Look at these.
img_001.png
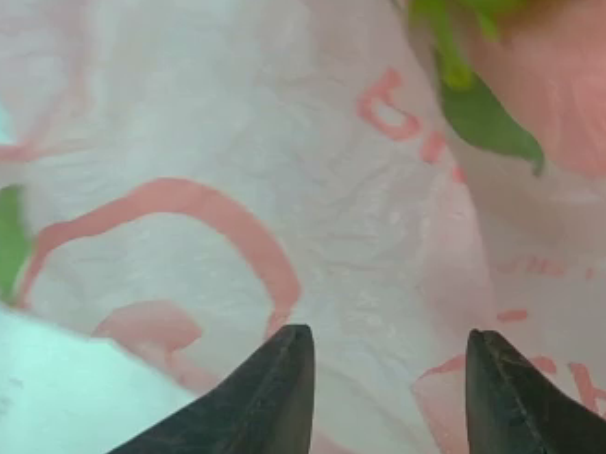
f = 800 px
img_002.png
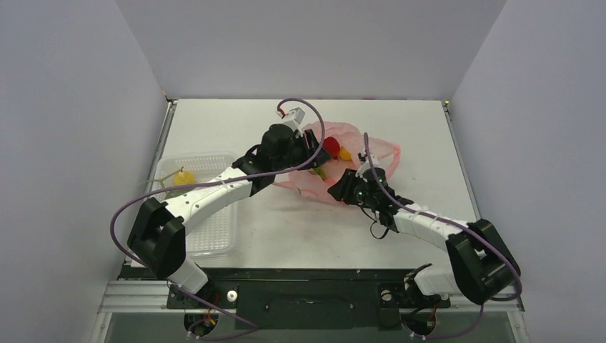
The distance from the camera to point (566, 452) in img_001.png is 8.2 centimetres.
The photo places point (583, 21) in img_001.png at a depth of 20.1 centimetres.
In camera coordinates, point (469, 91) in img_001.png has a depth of 22.0 centimetres.
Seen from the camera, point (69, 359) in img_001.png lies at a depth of 35.2 centimetres.
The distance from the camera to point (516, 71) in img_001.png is 21.3 centimetres.
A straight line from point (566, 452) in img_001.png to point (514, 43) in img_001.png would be 15.2 centimetres long.
